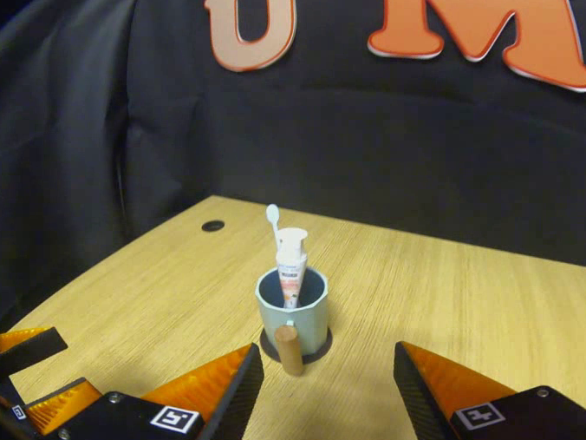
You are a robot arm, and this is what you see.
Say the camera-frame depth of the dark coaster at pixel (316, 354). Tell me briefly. About 270 mm.
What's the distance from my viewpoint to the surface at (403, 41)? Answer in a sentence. It's 294 mm away.
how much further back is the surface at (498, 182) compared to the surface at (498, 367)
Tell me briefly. Roughly 129 mm farther from the camera.
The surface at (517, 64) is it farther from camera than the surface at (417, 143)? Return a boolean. false
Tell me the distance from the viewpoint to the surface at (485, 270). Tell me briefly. 374 mm.
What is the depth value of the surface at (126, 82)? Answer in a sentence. The camera is 573 mm from the surface at (126, 82).
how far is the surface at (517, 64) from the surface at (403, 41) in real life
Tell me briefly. Approximately 170 mm.
